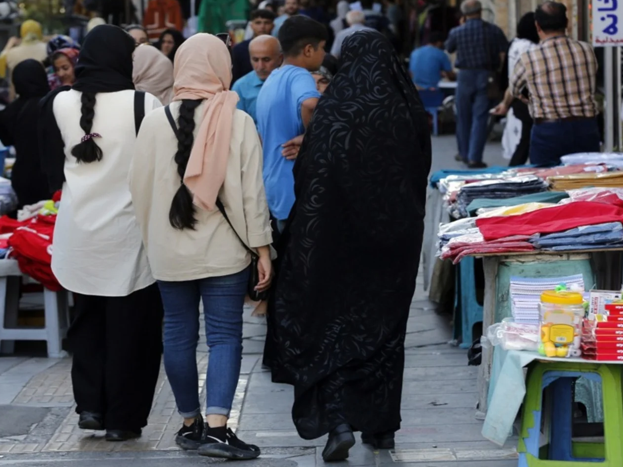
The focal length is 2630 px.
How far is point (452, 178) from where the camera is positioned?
606 inches

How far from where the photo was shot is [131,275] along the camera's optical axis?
11.0 metres

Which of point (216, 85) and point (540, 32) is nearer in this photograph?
point (216, 85)

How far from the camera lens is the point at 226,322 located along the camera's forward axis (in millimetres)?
10522

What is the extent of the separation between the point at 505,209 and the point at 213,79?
208cm

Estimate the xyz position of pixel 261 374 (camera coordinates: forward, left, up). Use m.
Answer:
(13.98, 0.27, -0.75)

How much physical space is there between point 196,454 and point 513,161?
1543 cm

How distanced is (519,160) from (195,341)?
15750 millimetres

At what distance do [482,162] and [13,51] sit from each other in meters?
6.01

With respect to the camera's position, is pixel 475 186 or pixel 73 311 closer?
pixel 475 186

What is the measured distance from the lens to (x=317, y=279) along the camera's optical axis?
10.4 m

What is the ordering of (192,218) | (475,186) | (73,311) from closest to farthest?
(192,218) < (475,186) < (73,311)

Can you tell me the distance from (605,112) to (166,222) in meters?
12.9

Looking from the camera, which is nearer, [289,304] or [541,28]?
[289,304]

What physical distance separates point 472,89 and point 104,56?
1862cm

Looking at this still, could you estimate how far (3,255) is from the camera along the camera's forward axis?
1533cm

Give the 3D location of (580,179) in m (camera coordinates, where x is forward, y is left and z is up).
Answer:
(13.91, -1.42, 0.28)

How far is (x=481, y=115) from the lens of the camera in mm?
29445

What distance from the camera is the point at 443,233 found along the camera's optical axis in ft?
39.1

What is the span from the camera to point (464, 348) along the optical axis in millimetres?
14645

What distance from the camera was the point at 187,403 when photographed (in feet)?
36.0

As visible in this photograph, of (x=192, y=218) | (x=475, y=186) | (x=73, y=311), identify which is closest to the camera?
(x=192, y=218)

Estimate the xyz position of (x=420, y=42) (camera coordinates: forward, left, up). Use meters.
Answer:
(47.73, -1.99, 3.47)
